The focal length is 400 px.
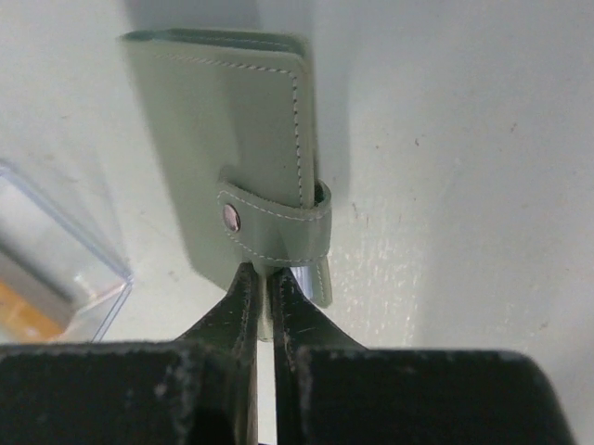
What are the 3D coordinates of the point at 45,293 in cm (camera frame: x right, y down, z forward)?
(-15.0, 4.2, 22.6)

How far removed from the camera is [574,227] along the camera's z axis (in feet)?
0.52

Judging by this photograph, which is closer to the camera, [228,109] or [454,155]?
[228,109]

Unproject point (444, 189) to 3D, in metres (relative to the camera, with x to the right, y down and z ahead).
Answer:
(0.056, -0.013, 0.156)

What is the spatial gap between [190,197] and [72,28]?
0.07 metres

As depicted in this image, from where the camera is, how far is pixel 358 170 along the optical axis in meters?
0.16

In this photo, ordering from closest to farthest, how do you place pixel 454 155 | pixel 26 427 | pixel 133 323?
pixel 26 427 < pixel 454 155 < pixel 133 323

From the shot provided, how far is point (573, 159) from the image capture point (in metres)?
0.14

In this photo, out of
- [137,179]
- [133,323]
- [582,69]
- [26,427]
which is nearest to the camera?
[26,427]

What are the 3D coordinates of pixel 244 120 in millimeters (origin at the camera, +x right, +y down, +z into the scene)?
(-16, -30, 117)

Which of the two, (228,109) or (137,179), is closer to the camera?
(228,109)

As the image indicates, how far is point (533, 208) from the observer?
6.13 inches

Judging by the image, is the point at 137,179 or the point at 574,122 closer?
the point at 574,122

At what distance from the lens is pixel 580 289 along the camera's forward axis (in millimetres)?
175

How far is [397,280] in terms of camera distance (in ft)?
0.62

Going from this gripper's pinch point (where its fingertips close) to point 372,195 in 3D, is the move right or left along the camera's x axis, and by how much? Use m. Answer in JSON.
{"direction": "right", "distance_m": 0.041}

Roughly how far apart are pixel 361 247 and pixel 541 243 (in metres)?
0.07

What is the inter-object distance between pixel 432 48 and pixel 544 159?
0.06m

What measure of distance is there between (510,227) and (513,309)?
0.156ft

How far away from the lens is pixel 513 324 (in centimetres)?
19.4

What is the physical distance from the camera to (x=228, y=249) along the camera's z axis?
15.4 centimetres

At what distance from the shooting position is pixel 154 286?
219mm

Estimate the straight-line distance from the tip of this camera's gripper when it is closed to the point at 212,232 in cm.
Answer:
2.9

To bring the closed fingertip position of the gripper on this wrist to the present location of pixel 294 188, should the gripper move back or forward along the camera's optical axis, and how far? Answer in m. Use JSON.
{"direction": "back", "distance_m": 0.031}

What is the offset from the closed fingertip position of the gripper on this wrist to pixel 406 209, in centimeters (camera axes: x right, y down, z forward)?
(5.5, -2.3, 1.5)

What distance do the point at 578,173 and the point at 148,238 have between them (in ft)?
0.60

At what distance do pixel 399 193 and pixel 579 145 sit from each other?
0.06 m
